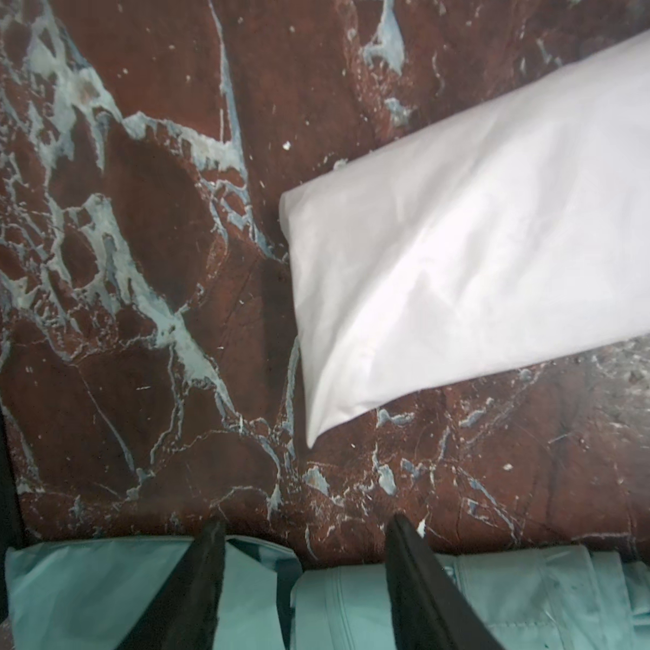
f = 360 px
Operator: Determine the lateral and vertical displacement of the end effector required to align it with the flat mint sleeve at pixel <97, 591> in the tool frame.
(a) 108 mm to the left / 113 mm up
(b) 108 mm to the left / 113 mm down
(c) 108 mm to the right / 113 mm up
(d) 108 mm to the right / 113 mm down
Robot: (b) 108 mm to the left / 113 mm down
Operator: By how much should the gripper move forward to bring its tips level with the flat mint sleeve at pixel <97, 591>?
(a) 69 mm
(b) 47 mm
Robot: (b) 47 mm
